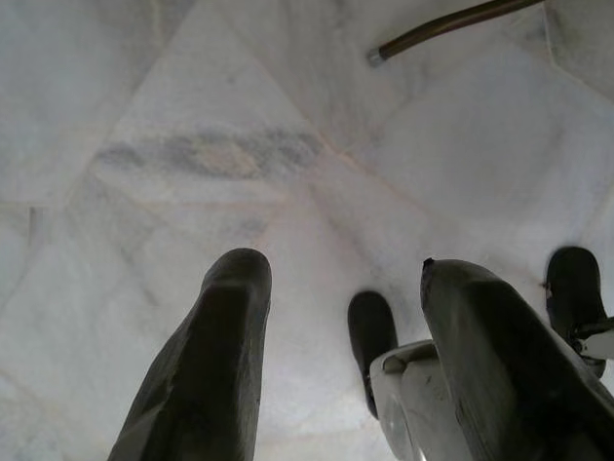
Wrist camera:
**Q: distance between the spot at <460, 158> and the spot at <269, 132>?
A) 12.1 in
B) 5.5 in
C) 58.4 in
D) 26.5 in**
A

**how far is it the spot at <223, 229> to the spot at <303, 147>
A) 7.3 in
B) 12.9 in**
A

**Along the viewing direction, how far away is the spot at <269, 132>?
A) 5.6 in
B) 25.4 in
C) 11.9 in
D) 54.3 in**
B

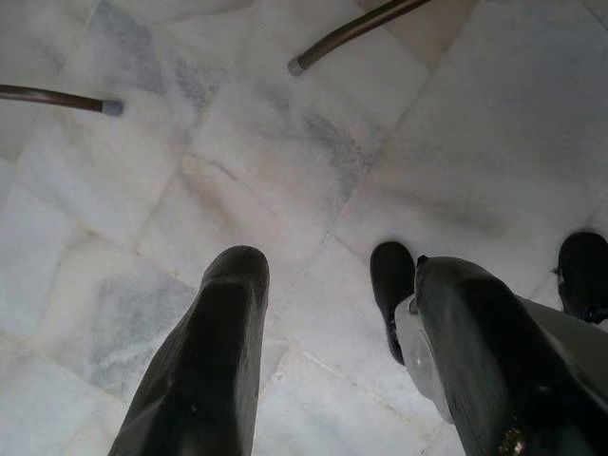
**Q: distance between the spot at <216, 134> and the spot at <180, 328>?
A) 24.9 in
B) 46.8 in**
A

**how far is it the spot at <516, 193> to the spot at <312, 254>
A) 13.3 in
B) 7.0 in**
A

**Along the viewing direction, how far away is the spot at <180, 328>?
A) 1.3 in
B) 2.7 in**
B

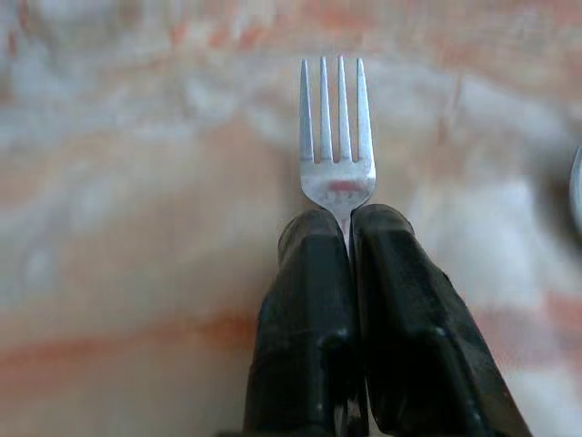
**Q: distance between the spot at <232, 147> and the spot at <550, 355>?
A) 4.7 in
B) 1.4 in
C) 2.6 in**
A

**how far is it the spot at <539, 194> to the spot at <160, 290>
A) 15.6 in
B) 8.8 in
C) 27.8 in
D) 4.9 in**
D

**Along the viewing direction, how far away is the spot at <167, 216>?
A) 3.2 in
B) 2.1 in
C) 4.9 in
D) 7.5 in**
C

